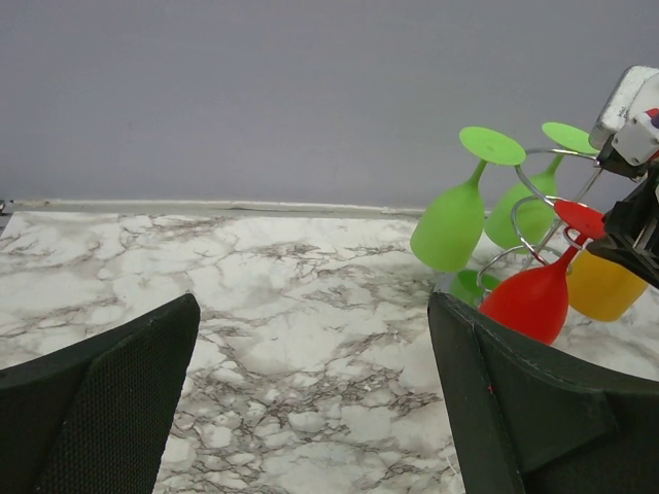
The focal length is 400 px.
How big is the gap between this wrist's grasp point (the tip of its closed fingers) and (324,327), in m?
0.38

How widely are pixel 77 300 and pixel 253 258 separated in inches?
8.86

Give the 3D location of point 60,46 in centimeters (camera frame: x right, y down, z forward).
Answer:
(-32.1, -24.2, 47.0)

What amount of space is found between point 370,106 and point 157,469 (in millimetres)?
566

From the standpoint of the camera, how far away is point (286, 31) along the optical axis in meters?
0.50

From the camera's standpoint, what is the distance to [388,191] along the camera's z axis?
2.356 feet

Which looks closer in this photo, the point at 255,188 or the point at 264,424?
the point at 264,424

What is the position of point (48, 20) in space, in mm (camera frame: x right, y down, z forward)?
(-319, -261, 449)

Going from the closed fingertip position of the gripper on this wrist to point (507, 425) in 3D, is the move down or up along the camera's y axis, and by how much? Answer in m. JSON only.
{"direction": "down", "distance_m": 0.019}

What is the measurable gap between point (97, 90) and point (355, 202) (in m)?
0.42

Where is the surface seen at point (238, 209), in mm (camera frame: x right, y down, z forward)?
(-155, -70, 660)

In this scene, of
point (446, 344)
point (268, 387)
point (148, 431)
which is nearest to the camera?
point (148, 431)

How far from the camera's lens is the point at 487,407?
0.314 ft

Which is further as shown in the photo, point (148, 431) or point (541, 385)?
point (148, 431)

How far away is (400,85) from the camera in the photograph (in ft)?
1.91

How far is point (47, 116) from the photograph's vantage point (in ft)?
1.72

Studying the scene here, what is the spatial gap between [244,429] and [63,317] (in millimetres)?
254

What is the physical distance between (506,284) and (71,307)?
50.3 cm

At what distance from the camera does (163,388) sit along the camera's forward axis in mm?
116

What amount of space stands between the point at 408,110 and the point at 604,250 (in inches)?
14.81

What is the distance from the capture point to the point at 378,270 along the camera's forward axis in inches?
24.22

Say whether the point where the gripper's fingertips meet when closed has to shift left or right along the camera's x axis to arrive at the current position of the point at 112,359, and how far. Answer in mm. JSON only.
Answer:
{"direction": "left", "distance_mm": 42}

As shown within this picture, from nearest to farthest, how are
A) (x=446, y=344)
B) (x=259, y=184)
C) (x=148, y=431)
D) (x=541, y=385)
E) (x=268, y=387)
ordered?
(x=541, y=385)
(x=148, y=431)
(x=446, y=344)
(x=268, y=387)
(x=259, y=184)

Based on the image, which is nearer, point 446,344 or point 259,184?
point 446,344

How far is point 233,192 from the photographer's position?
2.173 feet

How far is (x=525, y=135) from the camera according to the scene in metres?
0.68

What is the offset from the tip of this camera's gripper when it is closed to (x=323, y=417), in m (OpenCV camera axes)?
(-0.003, 0.162, 0.292)
